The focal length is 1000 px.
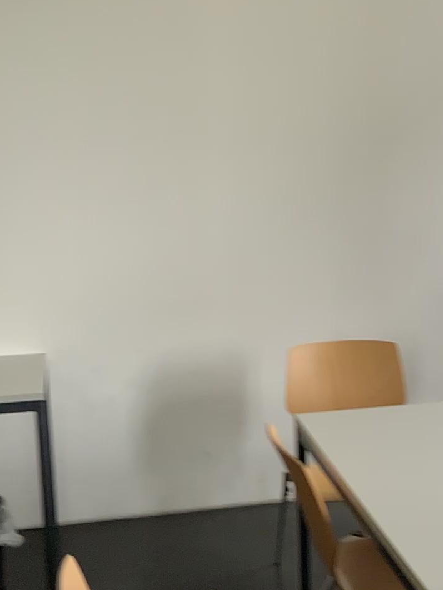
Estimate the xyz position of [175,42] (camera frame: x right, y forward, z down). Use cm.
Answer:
(-17, 386, -96)

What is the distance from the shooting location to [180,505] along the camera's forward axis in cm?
417

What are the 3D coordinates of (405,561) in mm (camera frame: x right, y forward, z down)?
(368, 1963, 535)

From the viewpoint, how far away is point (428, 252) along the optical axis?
4.15 m

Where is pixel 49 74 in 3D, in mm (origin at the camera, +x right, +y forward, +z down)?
(-635, 3799, -816)

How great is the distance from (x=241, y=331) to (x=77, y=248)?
738 millimetres

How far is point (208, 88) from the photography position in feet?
12.8

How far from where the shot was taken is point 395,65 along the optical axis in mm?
4007

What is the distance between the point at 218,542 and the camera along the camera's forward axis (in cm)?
389

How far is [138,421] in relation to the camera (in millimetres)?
4085

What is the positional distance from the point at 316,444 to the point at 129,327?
147 cm

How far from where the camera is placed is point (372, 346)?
3602 mm

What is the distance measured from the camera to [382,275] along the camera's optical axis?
4.13 meters

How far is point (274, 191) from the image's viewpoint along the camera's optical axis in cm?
402
